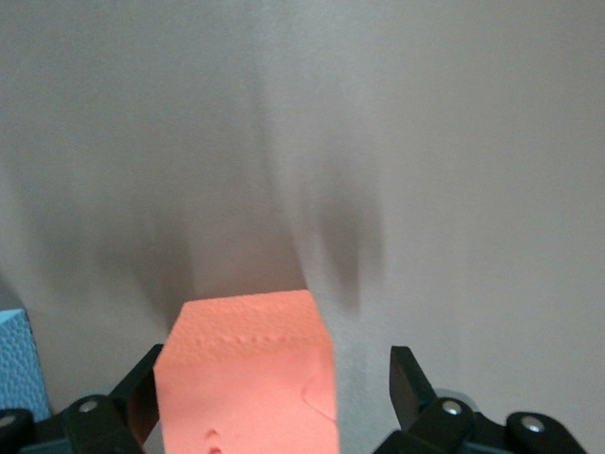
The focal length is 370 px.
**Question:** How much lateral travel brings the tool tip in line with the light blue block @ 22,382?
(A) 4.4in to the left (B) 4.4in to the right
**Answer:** A

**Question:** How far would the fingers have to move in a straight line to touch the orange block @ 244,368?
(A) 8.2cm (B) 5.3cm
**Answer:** B

